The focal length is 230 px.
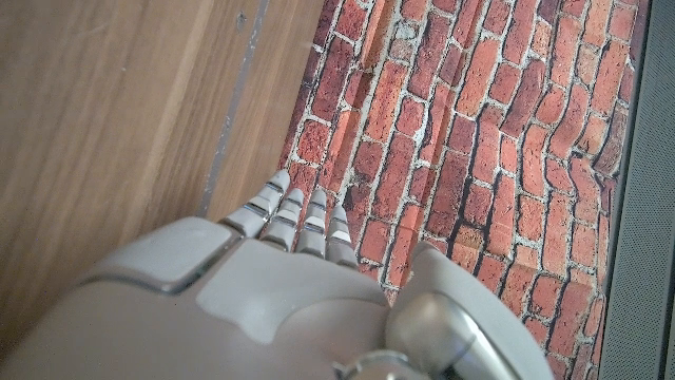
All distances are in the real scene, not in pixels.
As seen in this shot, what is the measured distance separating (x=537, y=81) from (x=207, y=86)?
28.61 inches

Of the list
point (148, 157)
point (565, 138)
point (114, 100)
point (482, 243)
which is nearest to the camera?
point (114, 100)

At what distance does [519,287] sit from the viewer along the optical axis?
530 mm

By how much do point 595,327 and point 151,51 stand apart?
2.853ft

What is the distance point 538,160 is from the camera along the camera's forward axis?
589mm

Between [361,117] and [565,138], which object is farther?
[565,138]

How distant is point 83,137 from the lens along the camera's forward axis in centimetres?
10.6

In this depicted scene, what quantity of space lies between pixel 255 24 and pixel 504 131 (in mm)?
608

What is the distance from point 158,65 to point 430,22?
2.005ft

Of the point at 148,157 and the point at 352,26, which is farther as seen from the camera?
the point at 352,26

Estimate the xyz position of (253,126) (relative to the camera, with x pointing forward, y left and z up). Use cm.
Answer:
(29.9, 11.2, 8.5)

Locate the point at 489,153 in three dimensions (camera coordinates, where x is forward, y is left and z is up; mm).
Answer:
(562, -355, 99)

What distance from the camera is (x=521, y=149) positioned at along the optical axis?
58.8 cm

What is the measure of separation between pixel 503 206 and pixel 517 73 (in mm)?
304

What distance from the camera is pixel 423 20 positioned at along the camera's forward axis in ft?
1.815

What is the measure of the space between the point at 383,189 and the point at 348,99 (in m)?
0.205

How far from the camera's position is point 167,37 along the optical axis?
0.135 m

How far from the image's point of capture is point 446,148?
556 millimetres

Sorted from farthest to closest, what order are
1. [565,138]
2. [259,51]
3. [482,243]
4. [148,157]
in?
1. [565,138]
2. [482,243]
3. [259,51]
4. [148,157]

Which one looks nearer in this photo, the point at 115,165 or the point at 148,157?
the point at 115,165

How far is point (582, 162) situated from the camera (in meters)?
0.607

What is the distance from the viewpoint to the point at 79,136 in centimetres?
10.4

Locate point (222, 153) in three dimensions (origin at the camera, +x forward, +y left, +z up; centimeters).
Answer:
(23.5, 12.0, 4.1)
